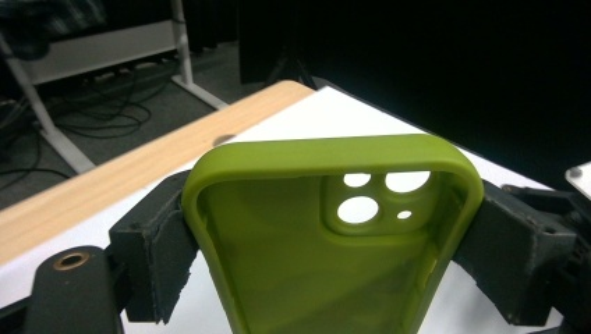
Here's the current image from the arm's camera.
The estimated depth of the case @ x=328, y=256 from the camera is 9.8 cm.
Pixel x=144, y=265 lies at a distance from pixel x=160, y=203 of about 1.5 cm.
Pixel x=160, y=203 has a depth from the camera of 7.4 cm.
